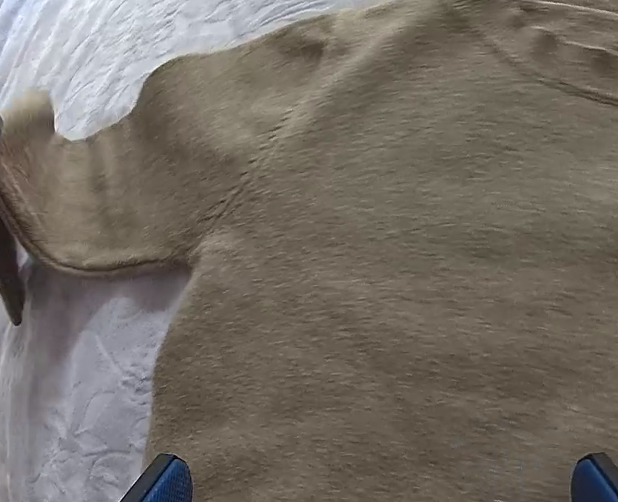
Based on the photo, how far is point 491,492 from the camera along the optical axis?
16.0 cm

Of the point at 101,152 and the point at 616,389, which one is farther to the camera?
the point at 101,152

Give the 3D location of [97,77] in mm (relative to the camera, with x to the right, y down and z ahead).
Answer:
(-211, -175, 391)

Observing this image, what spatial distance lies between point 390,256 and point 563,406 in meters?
0.107

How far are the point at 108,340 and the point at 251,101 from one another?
186 millimetres

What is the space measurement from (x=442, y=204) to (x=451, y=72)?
0.083m

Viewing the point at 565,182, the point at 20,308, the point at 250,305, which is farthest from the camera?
the point at 20,308

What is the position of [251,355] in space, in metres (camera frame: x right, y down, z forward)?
(-0.031, 0.053, 0.229)

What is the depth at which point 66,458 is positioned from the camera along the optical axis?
283 millimetres

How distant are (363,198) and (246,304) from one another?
0.270 feet

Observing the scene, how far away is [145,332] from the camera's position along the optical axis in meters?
0.277

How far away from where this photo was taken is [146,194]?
30.5 cm

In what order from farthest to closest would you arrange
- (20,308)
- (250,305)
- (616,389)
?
(20,308) → (250,305) → (616,389)

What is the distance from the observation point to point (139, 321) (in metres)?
0.282

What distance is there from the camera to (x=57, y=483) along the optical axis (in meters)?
0.282

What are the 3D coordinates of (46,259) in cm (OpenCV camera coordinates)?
(-20.8, -0.2, 31.6)

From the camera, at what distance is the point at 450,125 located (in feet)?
0.743

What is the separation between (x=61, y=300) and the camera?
32.3 centimetres

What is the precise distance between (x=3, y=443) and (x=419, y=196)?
0.407 metres

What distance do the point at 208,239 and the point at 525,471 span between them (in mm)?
210

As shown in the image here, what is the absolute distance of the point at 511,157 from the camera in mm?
209

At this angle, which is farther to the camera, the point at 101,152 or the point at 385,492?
the point at 101,152

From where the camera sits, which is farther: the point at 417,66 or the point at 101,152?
the point at 101,152
